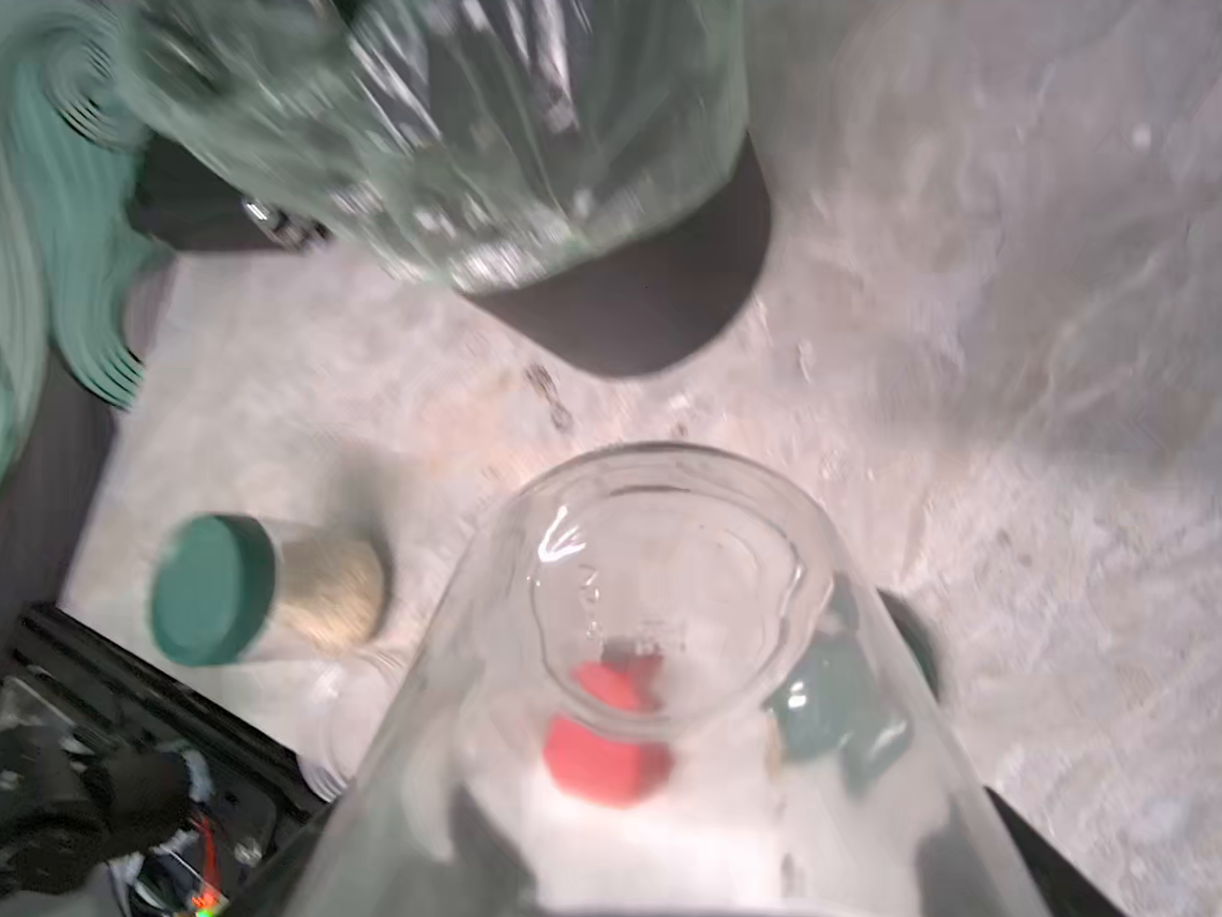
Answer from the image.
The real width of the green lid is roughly 67 mm.
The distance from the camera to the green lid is 354 mm.
